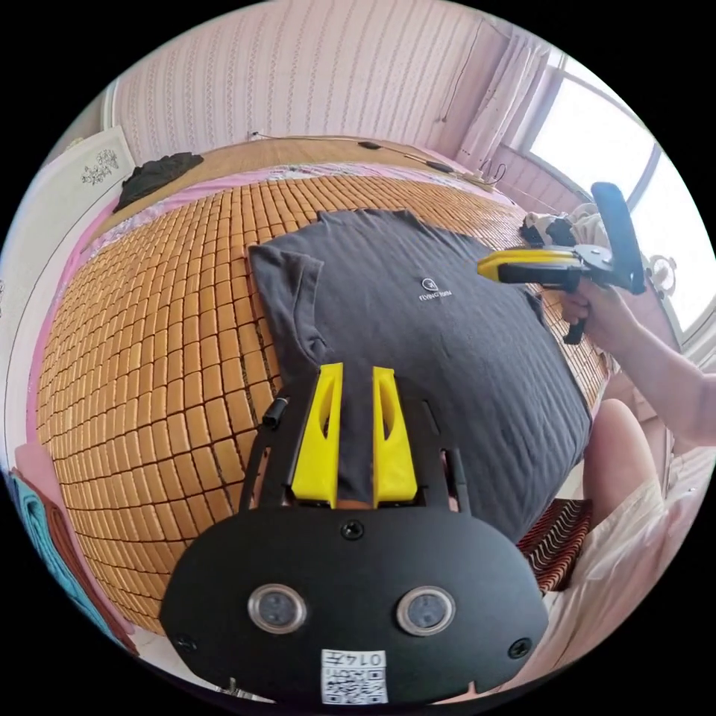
<question>how much further back is the spot at pixel (526, 225) compared to the spot at pixel (320, 465)
Report lengths in centimetres. Return JSON.</question>
<answer>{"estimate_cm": 46.4}</answer>
<question>Would the spot at pixel (298, 341) be more than 40 cm from the camera in this shot? Return JSON.</question>
<answer>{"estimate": false}</answer>
<question>Is the spot at pixel (400, 289) farther from the camera than the spot at pixel (234, 497)? Return JSON.</question>
<answer>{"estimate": true}</answer>
<question>What distance separates the spot at pixel (185, 468) from the camera? Report lengths in centimetres. Return JSON.</question>
<answer>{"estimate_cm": 14.1}</answer>
<question>Based on this photo, what's the distance between the spot at pixel (526, 225) and the spot at pixel (298, 341)? Report lengths in centimetres. Return JSON.</question>
<answer>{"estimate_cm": 91.8}</answer>
<question>Let me know whether the spot at pixel (487, 512) is farther from the camera than 30 cm. Return JSON.</question>
<answer>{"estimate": false}</answer>
